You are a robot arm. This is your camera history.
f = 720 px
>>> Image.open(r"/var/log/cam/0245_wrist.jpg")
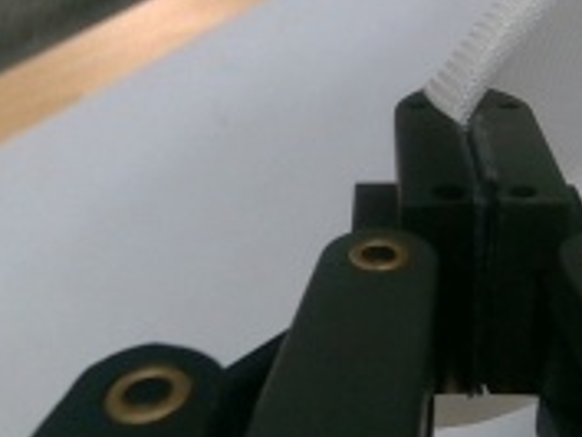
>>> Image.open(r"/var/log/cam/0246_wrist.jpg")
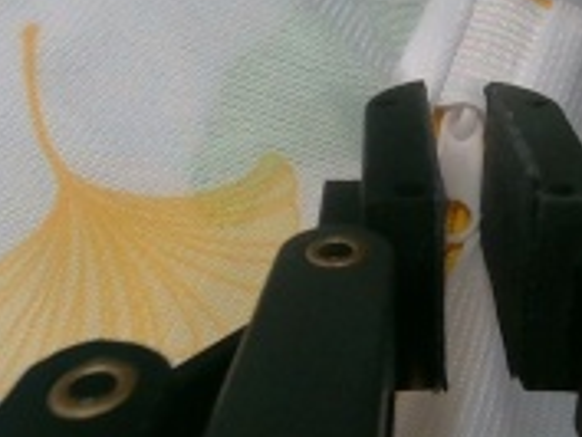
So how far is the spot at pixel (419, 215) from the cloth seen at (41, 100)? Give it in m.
0.073
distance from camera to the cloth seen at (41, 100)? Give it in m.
0.118
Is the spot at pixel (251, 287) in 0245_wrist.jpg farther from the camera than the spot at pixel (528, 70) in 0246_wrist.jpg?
yep
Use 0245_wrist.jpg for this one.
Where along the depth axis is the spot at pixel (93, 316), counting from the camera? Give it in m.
0.291
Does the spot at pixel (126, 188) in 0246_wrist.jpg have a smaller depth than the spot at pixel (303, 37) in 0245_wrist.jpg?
yep
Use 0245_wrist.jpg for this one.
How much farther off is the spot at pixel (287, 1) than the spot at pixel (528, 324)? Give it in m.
0.283
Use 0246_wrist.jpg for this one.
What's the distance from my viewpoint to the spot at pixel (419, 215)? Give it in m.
0.069
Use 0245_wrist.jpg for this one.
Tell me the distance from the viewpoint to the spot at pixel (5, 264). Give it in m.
0.310
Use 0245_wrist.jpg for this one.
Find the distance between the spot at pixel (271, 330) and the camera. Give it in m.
0.276
